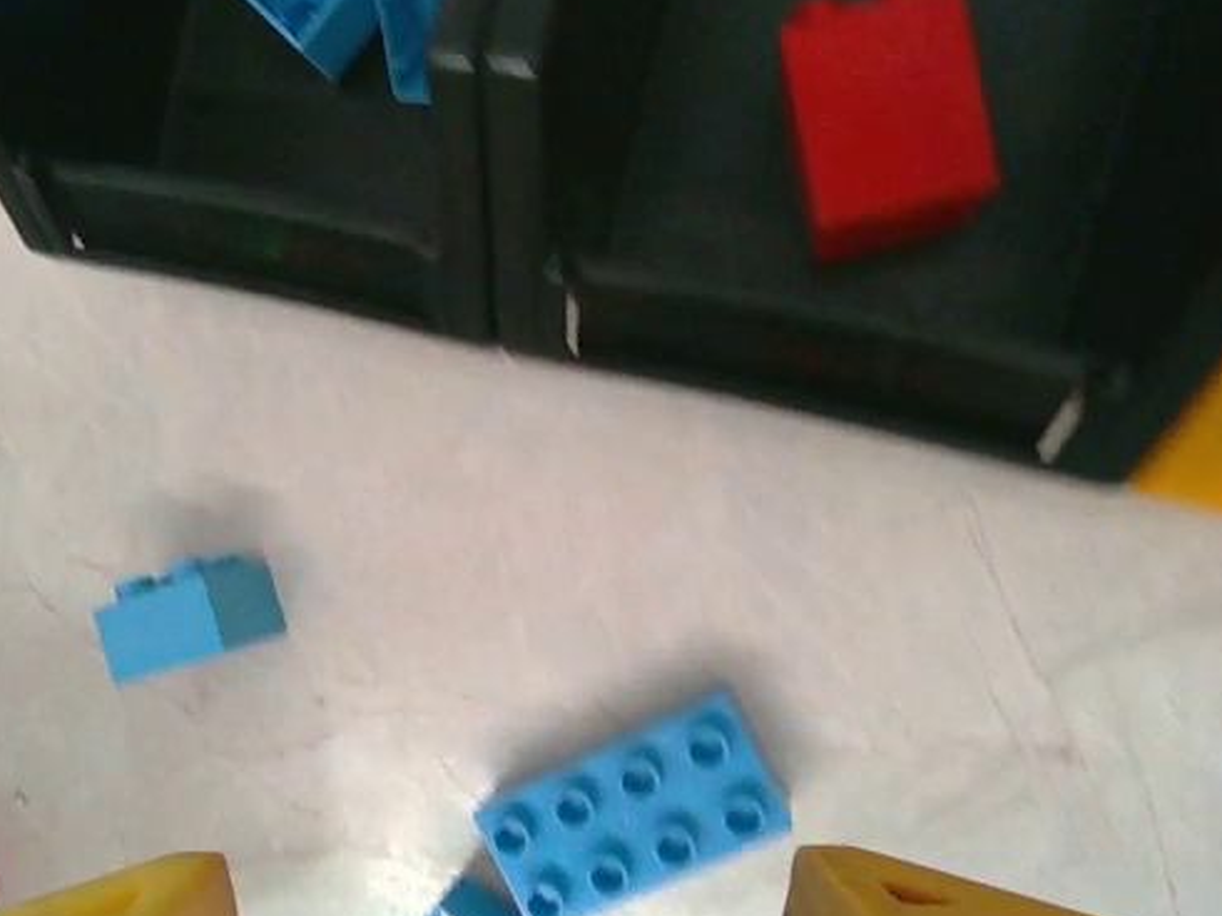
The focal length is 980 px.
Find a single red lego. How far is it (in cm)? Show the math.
Pixel: (887, 108)
Edges: (792, 129), (984, 91)
Size in pixels = √((984 − 792)² + (129 − 91)²) = 196 px
Real size ≈ 3.4 cm
Distance from the camera = focal length × real size / size in pixels = 980 × 3.4 / 196 = 17.0 cm
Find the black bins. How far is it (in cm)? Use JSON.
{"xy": [279, 210], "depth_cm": 20.0}
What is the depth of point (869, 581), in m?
0.216
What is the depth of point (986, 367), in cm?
16.8
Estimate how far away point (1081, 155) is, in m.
0.199
